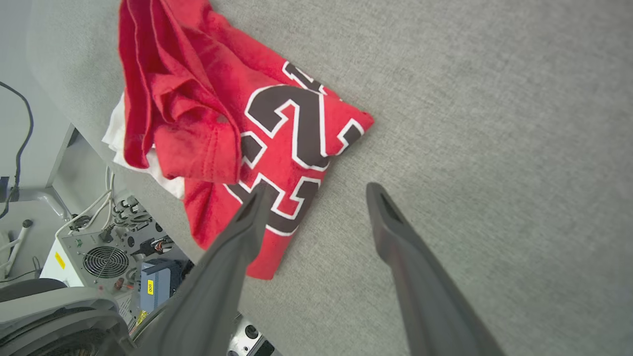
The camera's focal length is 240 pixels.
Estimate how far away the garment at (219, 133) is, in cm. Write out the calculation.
Physical span ≈ 14.5 cm
Endpoints: (123, 66), (312, 199)
Apparent span = √((312 - 123)² + (199 - 66)²) = 231 px
Depth = focal length · physical span / apparent span = 240 · 14.5 / 231 = 15.1 cm
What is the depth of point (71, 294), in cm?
25.9
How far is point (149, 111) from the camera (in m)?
0.149
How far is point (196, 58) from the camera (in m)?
0.148
